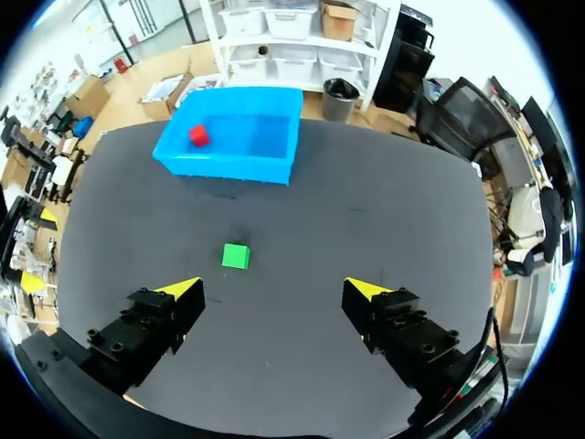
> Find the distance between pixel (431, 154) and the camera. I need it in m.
About 0.316 m
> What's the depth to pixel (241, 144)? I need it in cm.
About 32.8 cm
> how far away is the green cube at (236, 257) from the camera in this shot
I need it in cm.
About 23.9 cm
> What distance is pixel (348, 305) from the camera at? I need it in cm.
About 10.9 cm
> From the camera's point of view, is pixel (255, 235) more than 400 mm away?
No
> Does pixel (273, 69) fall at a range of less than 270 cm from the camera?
Yes
